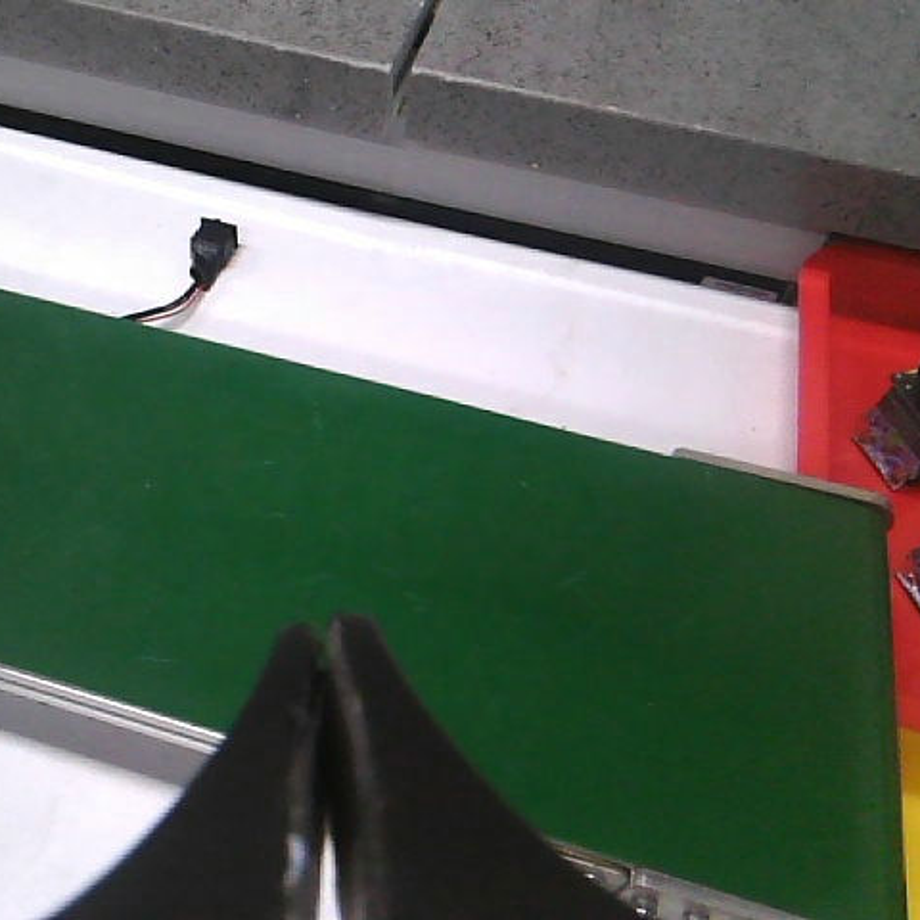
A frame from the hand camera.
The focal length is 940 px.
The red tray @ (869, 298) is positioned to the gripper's right.
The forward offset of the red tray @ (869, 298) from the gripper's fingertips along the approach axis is 0.358 m.
